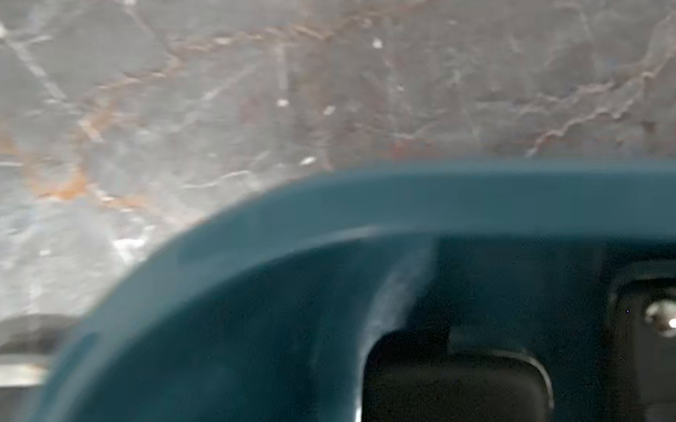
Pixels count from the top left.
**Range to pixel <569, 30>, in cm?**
9 cm

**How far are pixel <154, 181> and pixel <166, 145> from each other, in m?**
0.01 m

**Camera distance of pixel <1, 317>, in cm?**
16 cm

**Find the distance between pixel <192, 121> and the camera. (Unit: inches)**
5 in

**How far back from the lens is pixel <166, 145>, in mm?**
129 mm

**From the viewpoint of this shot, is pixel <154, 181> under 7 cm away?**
no

